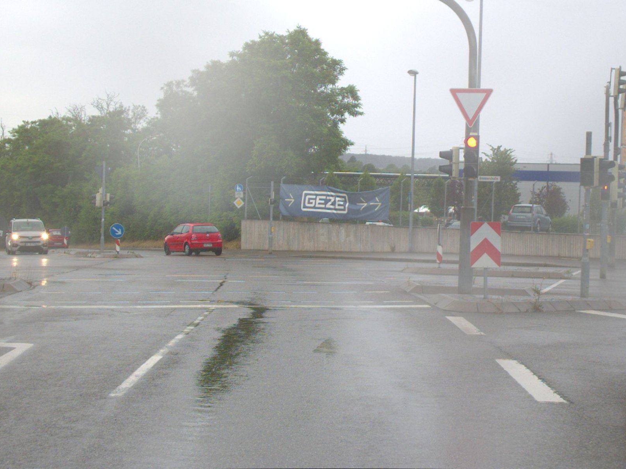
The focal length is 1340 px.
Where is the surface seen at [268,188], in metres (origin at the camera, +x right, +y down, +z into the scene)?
(-2.20, -2.27, 66.94)

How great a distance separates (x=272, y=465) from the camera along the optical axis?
8115mm

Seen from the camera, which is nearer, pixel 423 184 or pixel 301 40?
pixel 423 184

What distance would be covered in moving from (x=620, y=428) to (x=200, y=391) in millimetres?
3640

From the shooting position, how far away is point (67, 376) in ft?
40.4

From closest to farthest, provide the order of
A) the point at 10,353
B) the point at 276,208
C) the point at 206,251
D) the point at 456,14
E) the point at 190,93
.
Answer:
the point at 10,353 → the point at 456,14 → the point at 206,251 → the point at 276,208 → the point at 190,93

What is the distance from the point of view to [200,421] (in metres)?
9.77

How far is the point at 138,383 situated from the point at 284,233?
4880 centimetres

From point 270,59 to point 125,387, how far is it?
58918 mm

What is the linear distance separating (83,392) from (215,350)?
399 cm

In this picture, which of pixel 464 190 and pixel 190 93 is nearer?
pixel 464 190

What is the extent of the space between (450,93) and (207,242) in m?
34.4

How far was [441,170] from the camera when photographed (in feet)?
71.9

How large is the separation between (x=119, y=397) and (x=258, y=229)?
55491mm

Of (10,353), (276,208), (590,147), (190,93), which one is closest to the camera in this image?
(10,353)

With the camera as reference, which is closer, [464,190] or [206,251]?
[464,190]

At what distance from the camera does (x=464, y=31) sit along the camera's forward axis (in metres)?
25.2

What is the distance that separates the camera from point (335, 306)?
22338 mm

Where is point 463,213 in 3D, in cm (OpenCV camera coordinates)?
(247, -33, 2196)

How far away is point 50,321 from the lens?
1891cm

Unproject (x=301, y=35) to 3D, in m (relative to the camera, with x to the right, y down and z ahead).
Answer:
(-0.59, -9.95, 67.32)

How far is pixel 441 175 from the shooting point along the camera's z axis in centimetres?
2199

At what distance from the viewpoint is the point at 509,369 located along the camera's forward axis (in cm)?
1350
